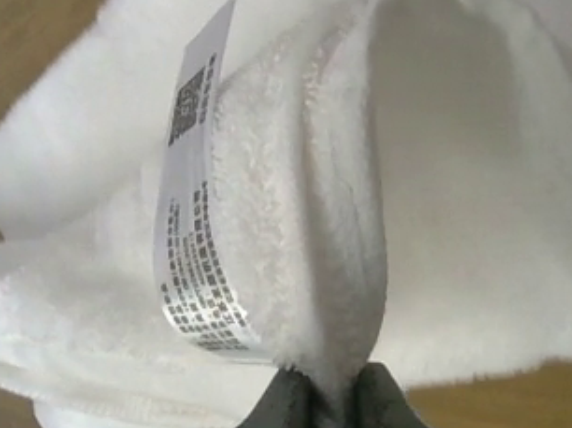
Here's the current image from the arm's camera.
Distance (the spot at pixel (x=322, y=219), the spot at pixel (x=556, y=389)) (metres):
0.128
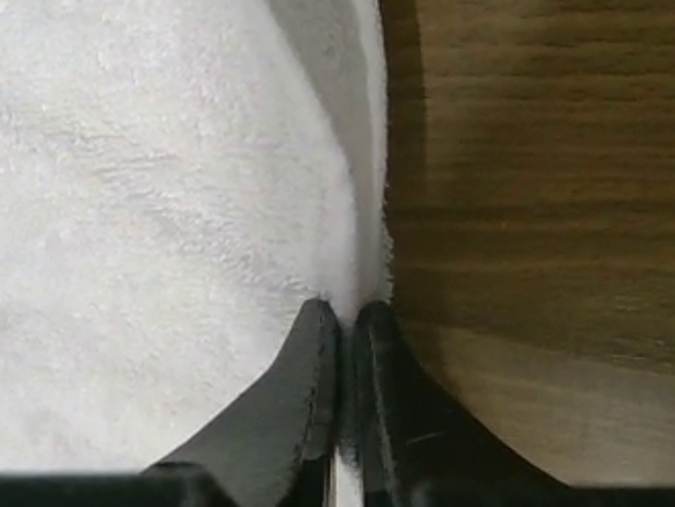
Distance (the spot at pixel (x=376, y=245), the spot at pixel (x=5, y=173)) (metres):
0.104
